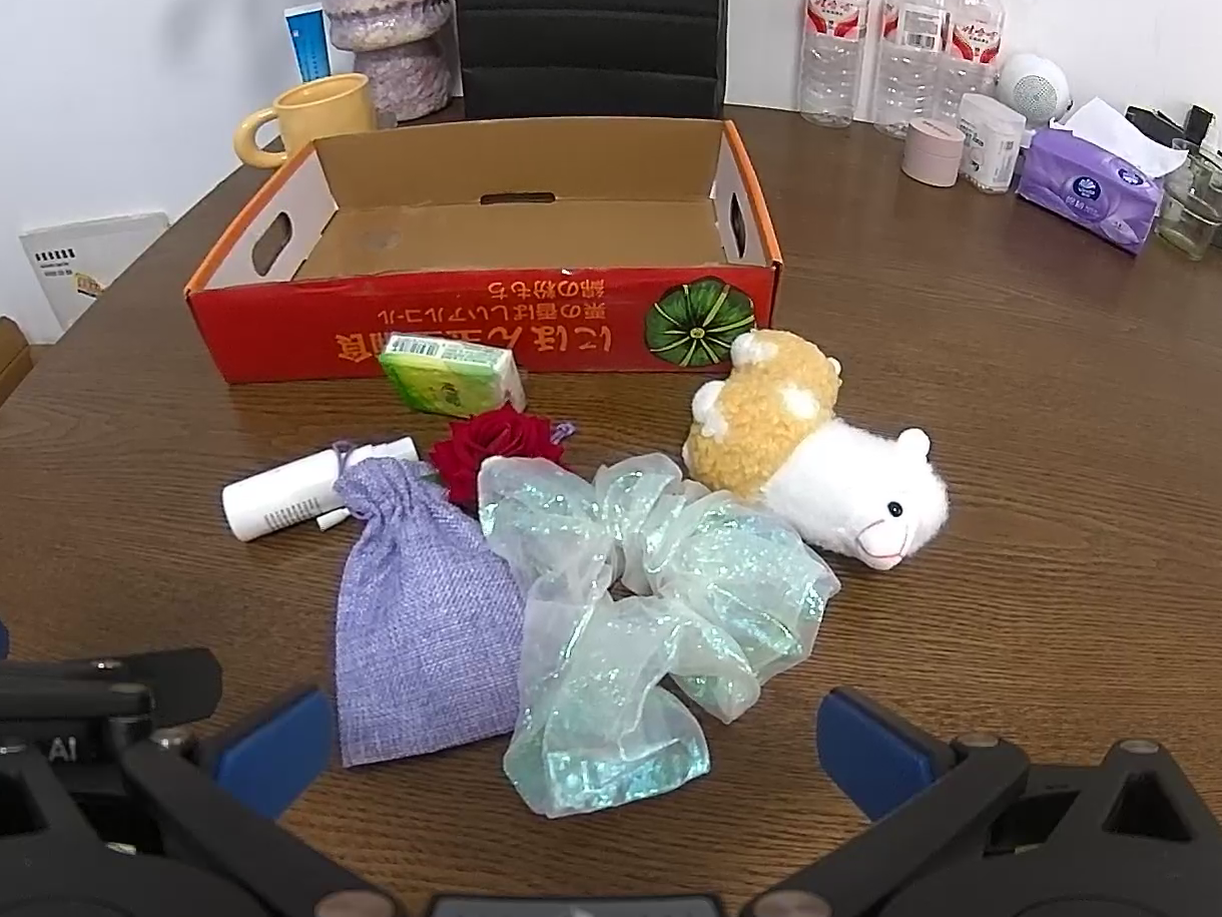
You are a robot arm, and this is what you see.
Shifting my gaze from the purple tissue pack to the sheer mint bow in this shot, do my eyes move left or right? -> left
In a copy of this image mirrored left-to-right, is the green packet at (453,385) to the right or left of the plush sheep? -> right
To get the white bottle at (287,495) sliding toward the sheer mint bow, which side of it do I hit, right or left, camera view? -> left
If something is placed just right of the green packet at (453,385) in the picture, is it on the side of the green packet at (453,385) that faces the purple tissue pack? -> yes
Counting pixel columns from the left edge, does the plush sheep sit in a lower-numbered column than the white bottle at (287,495)? -> no
